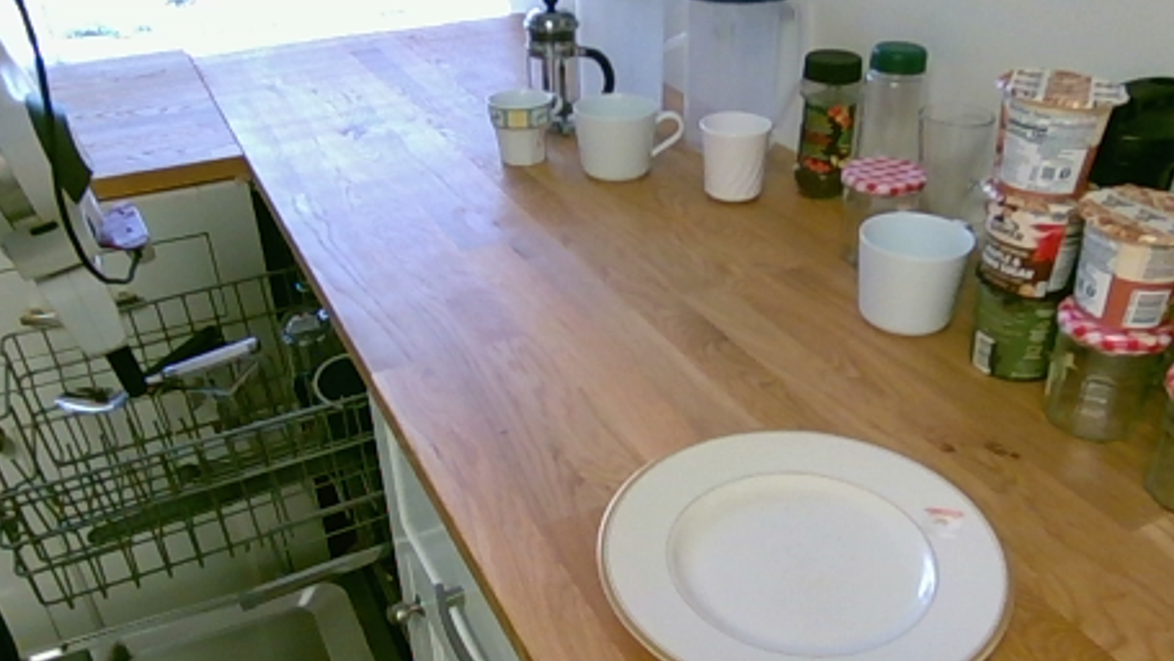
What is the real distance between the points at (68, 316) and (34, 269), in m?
0.045
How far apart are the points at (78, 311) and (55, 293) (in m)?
0.022
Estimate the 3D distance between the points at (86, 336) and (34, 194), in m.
0.146
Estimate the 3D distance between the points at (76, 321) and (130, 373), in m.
0.143
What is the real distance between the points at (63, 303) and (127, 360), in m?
0.142
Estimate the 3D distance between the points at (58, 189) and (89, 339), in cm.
14.9
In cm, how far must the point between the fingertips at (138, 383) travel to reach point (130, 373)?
2.3
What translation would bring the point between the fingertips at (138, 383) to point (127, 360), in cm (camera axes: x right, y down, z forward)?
0.6, -2.2, -3.1
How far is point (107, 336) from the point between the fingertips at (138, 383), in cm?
15.0
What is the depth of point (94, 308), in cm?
83.9
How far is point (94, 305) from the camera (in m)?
0.839
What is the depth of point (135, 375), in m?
0.976
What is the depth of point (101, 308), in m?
0.842
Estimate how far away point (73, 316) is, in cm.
83.3
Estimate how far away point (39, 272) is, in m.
0.813
